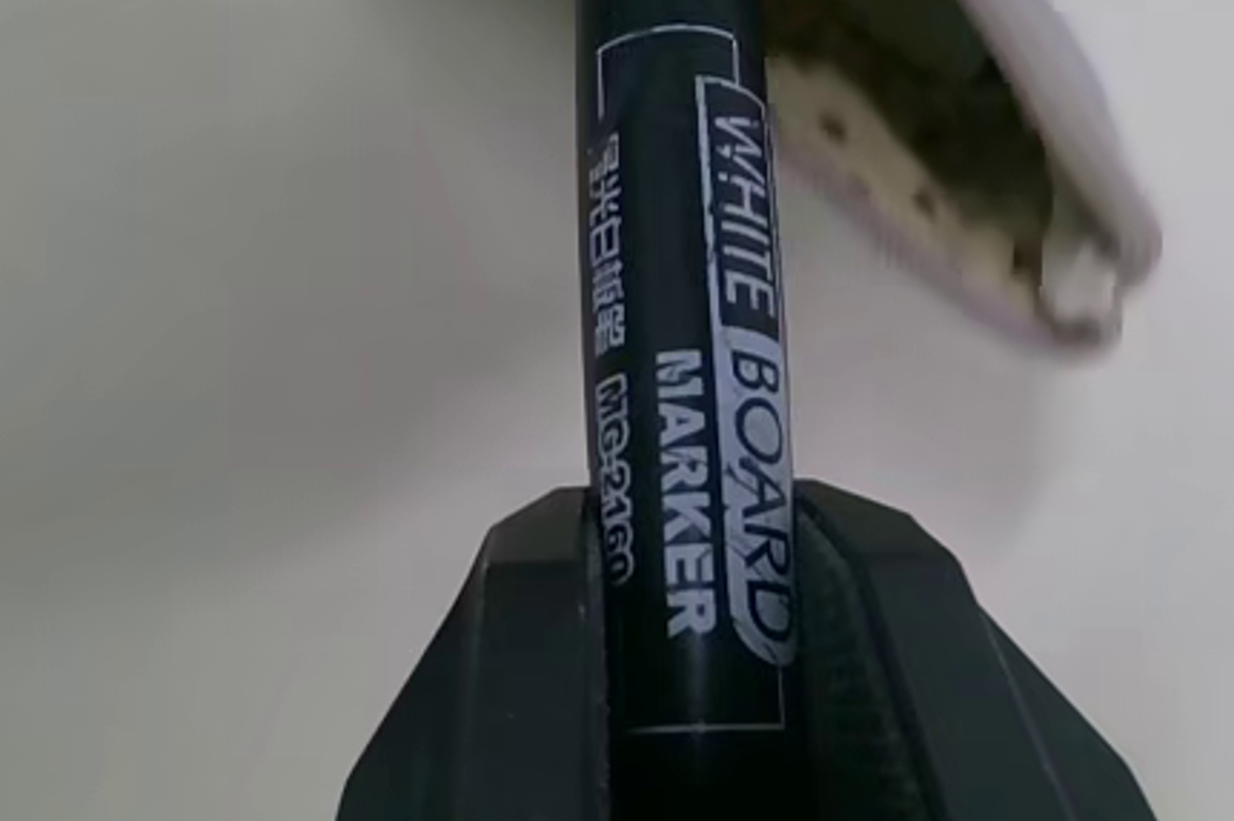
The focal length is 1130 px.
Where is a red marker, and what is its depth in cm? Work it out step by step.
Position in the image: (665, 313)
Edge pixels: (584, 381), (784, 372)
Apparent size = √((784 − 584)² + (381 − 372)²) = 200 px
Actual size ≈ 1.6 cm
Distance = focal length × actual size ÷ apparent size = 1130 × 1.6 ÷ 200 = 9.0 cm
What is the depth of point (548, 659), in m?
0.067
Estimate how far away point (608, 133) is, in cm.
9.8
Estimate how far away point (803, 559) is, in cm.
8.4
